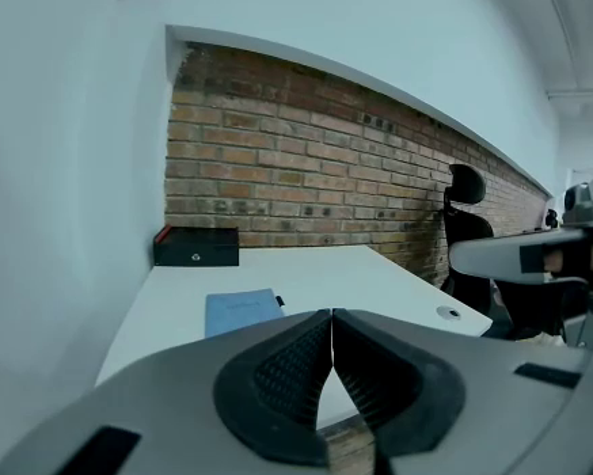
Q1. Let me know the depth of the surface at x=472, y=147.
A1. Around 100.3 centimeters.

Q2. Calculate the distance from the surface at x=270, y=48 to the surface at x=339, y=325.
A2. Around 71.2 centimeters.

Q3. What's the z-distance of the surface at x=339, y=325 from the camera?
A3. Around 10.2 centimeters.

